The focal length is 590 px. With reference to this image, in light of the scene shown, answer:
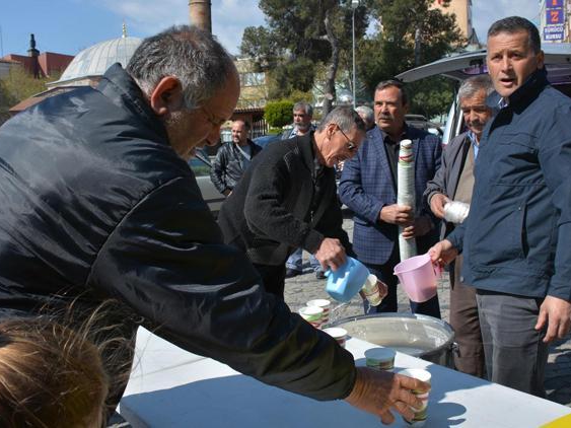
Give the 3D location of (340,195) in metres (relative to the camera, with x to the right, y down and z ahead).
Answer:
(0.37, -0.13, 3.99)

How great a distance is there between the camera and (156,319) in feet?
4.13

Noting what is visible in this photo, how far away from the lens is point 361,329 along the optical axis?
257 centimetres

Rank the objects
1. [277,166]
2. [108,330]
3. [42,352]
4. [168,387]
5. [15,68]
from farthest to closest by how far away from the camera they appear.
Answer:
1. [15,68]
2. [277,166]
3. [168,387]
4. [108,330]
5. [42,352]

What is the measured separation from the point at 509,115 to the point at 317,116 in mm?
34906

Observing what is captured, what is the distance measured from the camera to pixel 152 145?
4.21ft

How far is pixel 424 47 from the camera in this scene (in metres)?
37.9

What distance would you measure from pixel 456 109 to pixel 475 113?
2.72 meters

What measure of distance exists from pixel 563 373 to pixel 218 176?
172 inches

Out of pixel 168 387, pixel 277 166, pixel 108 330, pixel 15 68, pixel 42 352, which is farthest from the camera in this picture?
pixel 15 68

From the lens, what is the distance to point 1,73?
196 feet

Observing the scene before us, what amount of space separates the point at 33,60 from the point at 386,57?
51.7m

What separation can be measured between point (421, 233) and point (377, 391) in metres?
2.22

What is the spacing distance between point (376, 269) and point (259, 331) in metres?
2.55

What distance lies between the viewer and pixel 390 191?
12.4 ft

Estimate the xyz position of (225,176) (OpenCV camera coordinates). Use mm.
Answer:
(-699, -433, 6930)

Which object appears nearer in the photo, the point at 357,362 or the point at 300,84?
the point at 357,362

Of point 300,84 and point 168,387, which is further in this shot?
point 300,84

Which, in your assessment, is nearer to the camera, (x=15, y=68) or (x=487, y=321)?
(x=487, y=321)

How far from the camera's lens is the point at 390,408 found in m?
1.63

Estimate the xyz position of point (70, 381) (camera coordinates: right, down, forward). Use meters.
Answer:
(-0.35, 0.27, 0.97)

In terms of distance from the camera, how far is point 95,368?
1.04 meters

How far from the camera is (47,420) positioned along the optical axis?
0.92 m
